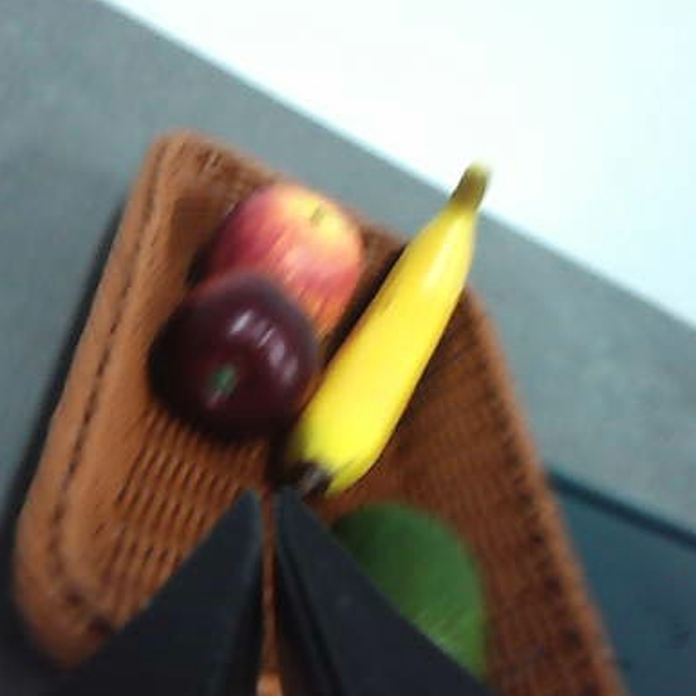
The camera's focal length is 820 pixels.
In the camera image, which way does the gripper travel when it goes straight from the red fruit near (237, 351) over to the banana: left or right? Right.
Going to the banana after the red fruit near (237, 351), would the gripper head left or right? Right.
Sweeping your eyes across from the left edge, would the wicker basket near (132, 487) be seen after or before the midpoint? Before.
A puck slides from the wicker basket near (132, 487) horizontally toward the right border of the image. Will it go over the image's central vertical line? Yes.
